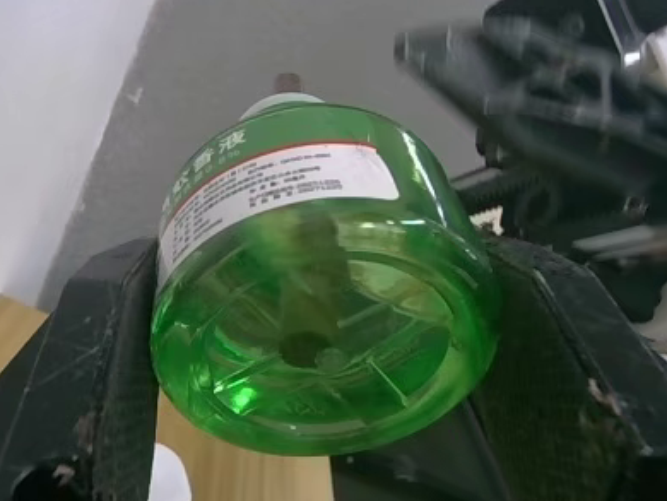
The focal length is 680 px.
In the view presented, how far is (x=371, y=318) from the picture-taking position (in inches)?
3.31

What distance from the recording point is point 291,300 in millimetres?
80

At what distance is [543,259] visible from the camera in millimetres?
85

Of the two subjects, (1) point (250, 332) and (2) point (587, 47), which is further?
(2) point (587, 47)

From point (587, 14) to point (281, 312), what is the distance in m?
0.15

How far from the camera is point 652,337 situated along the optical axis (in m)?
0.21

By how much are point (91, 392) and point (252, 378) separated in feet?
0.09

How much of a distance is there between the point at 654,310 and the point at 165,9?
50.7 cm

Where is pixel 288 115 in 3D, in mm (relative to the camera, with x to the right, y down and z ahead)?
(-6, -18, 90)

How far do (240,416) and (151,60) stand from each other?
0.57 metres

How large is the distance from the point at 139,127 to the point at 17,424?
1.970 ft

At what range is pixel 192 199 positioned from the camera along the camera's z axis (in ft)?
0.28

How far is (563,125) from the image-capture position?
12.0 cm

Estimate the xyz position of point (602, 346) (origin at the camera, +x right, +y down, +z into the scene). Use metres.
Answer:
(0.026, 0.009, 0.070)

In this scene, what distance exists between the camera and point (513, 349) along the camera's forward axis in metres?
0.08

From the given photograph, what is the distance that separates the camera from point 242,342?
8.3 centimetres

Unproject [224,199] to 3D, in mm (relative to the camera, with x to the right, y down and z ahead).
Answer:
(-13, -6, 81)

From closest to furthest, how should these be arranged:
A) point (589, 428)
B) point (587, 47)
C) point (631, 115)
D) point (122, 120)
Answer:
point (589, 428) < point (631, 115) < point (587, 47) < point (122, 120)

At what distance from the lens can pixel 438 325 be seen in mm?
85

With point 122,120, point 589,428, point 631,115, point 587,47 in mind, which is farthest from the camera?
point 122,120

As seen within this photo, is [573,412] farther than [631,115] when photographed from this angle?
No

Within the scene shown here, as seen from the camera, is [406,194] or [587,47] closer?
[406,194]

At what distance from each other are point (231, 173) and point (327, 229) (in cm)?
1.7
